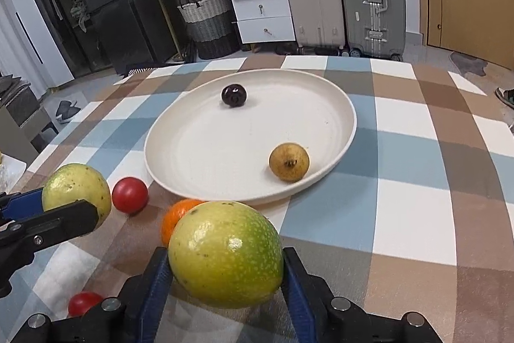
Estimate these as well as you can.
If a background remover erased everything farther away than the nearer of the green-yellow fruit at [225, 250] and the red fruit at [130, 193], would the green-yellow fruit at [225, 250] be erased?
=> No.
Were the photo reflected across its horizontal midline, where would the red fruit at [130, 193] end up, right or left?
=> Left.
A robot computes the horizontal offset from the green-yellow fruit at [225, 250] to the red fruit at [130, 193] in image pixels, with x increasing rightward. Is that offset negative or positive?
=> Negative.
